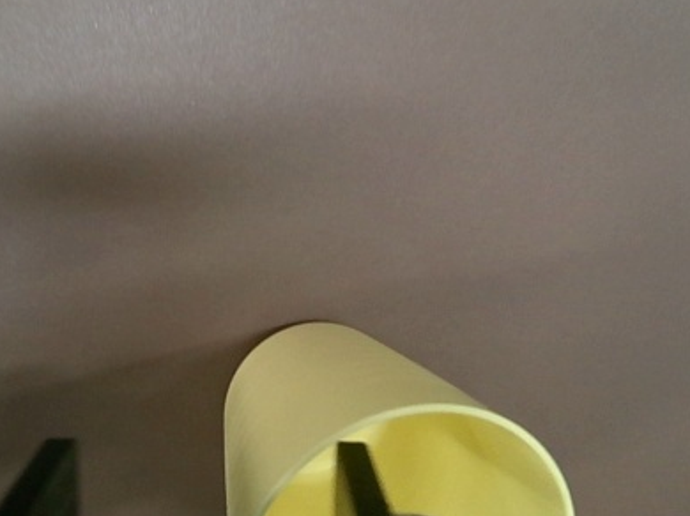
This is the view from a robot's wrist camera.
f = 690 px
[request] What is the full left/right, up/down, forward/back move of the jaws toward the cup at pixel (333, 402) (mm)? Digits only. Positive means right and down and forward.
[reply] (29, -20, -7)
